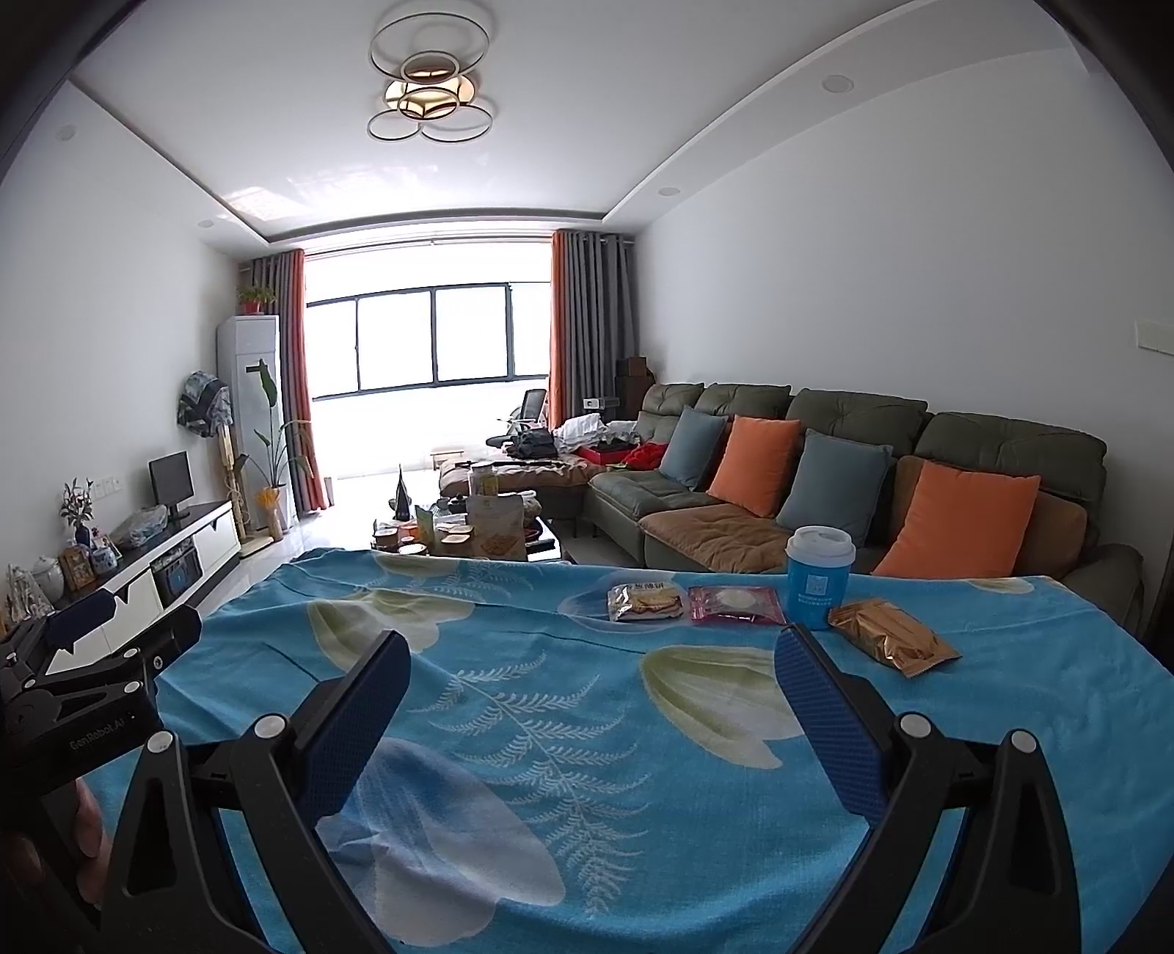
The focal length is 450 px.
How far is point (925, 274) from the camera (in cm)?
119.6
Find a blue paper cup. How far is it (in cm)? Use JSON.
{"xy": [819, 577], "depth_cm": 32.3}
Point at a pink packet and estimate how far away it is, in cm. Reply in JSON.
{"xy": [736, 606], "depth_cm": 37.1}
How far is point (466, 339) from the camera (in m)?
4.843
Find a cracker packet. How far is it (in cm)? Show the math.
Location: (644, 602)
Edge pixels: (606, 604), (681, 600)
Size in the image = √((681 − 606)² + (604 − 600)²) = 75 px
Real size ≈ 6.6 cm
Depth = focal length × real size / size in the image = 450 × 6.6 / 75 = 39.6 cm
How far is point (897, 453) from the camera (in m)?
1.293
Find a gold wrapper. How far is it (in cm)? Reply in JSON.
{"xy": [892, 637], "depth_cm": 27.7}
